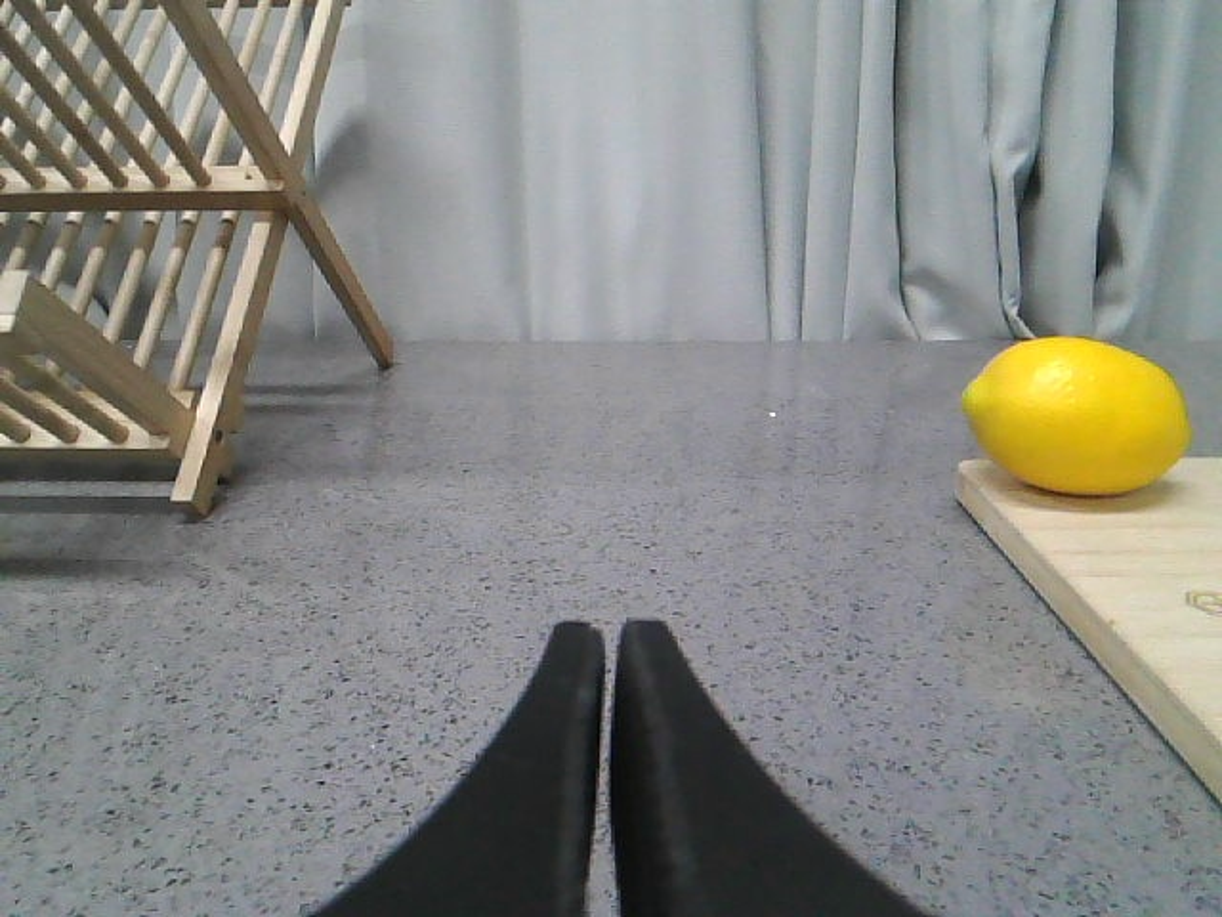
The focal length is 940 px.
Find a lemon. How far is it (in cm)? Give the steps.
Pixel: (1079, 413)
Edge pixels: (1077, 337), (1077, 495)
Size in the image = 495 - 337 = 158 px
Real size ≈ 6.4 cm
Distance = focal length · real size / size in the image = 940 · 6.4 / 158 = 38.1 cm
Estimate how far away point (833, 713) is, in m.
0.288
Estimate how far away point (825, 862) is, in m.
0.069
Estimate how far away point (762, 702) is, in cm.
29.4
